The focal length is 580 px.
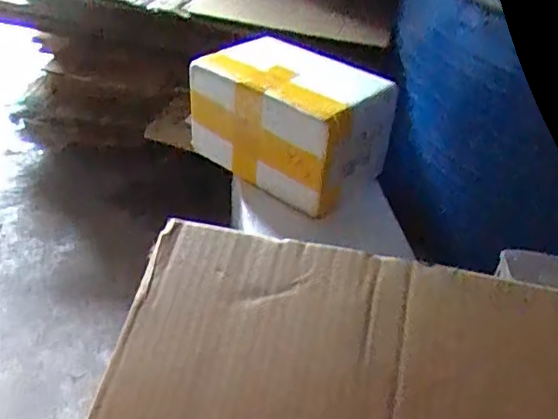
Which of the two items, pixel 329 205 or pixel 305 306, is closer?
pixel 305 306

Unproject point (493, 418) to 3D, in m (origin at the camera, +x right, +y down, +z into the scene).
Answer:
(0.128, 0.125, 0.347)

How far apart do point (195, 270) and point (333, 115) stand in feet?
1.537

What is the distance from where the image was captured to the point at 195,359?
363mm

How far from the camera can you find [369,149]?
909mm

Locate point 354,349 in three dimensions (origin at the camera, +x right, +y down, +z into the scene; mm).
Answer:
(47, 87, 359)

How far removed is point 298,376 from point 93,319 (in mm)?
681

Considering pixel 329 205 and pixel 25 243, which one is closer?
pixel 329 205

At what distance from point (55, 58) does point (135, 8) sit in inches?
9.95

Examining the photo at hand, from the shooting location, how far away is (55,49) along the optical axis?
1267mm

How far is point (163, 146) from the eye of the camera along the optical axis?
44.67 inches

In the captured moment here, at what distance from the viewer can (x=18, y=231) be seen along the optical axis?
1.107 m

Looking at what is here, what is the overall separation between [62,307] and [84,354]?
0.404ft

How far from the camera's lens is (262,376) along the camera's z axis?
35.4 cm

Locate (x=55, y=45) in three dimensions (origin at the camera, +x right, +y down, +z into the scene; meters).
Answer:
(-0.485, -0.356, 1.259)

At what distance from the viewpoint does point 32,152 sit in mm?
1290

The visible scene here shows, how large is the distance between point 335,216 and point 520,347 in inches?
22.21

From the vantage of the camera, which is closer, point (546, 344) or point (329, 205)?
point (546, 344)

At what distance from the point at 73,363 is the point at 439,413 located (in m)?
0.665

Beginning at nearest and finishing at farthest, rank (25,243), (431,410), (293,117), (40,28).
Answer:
(431,410) < (293,117) < (25,243) < (40,28)

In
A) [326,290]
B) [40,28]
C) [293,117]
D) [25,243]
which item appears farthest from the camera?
[40,28]

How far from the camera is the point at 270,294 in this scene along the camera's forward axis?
38.7cm

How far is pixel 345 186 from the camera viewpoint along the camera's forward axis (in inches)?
35.04
